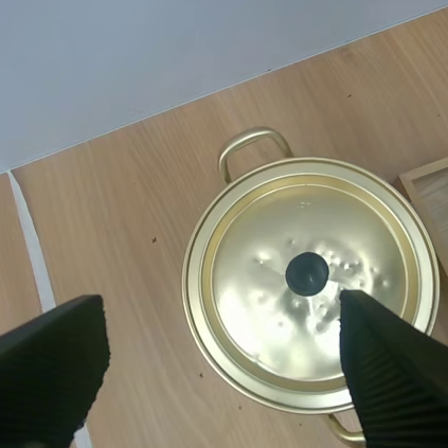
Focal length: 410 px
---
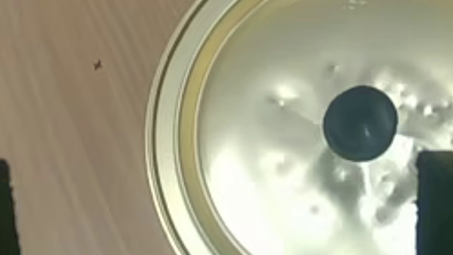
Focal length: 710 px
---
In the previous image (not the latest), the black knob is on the right.
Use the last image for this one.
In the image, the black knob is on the right.
